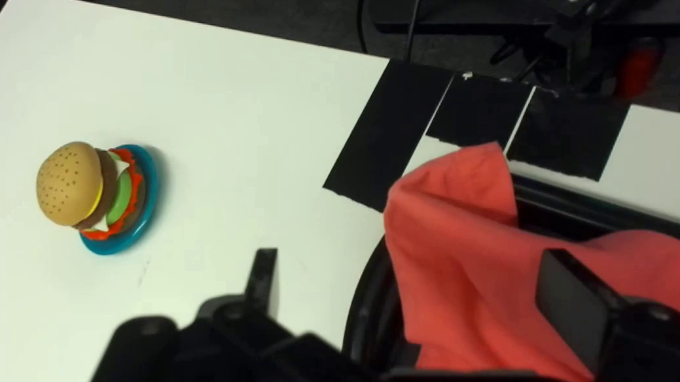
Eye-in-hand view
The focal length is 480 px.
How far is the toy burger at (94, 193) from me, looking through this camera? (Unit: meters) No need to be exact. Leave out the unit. 0.35
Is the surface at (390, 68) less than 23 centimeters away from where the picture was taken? Nope.
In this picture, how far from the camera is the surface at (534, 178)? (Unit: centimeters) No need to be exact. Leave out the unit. 28
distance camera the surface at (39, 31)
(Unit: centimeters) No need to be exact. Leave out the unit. 56
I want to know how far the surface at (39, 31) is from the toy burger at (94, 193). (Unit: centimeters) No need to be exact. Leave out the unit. 34
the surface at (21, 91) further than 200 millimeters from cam Yep.
